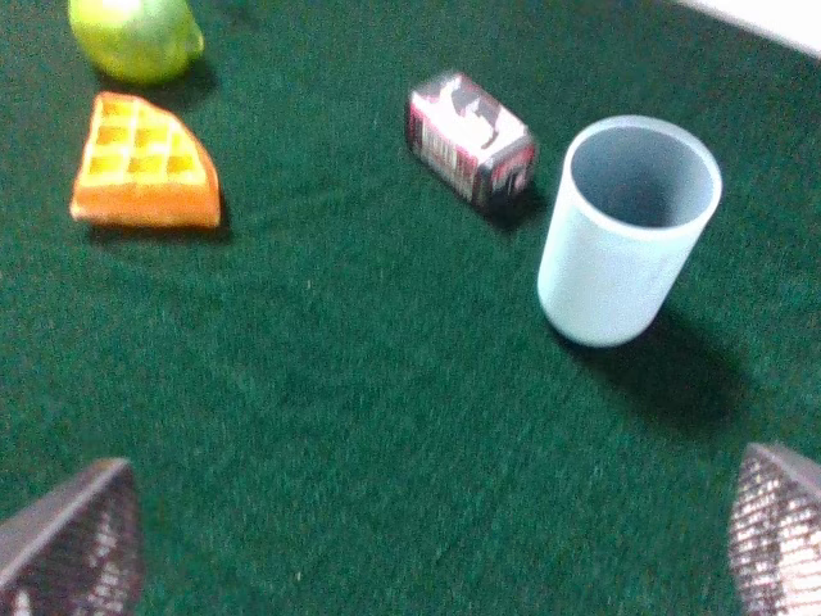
Query: Wider than 4 inches? I mean the cup.
A) No
B) Yes
Result: A)
Query: Tell me how long the box is, end to end.
A) 3.6 inches
B) 5.7 inches
Result: A)
Query: Please work out how wide the box is.
A) 1.4 inches
B) 2.2 inches
C) 5.4 inches
D) 3.4 inches
Result: B)
Query: What's the span of the cup along its longest direction?
A) 4.8 inches
B) 9.7 inches
Result: A)
Query: Could you estimate how far the cup is from the camera?
A) 27.6 inches
B) 15.9 inches
Result: B)
Query: Find the depth of the box.
A) 9.1 inches
B) 17.9 inches
Result: B)
